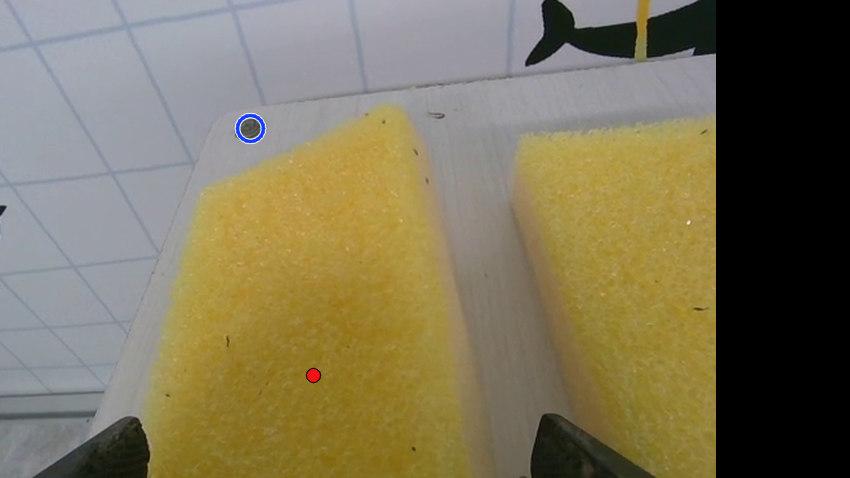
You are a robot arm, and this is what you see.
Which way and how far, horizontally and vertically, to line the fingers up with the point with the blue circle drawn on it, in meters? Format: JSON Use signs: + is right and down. {"right_m": -0.038, "down_m": -0.029}
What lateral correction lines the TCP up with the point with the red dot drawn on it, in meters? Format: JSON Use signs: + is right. {"right_m": -0.006}
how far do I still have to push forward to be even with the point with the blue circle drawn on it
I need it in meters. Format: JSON {"answer_m": 0.145}
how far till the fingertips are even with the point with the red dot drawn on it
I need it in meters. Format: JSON {"answer_m": 0.020}
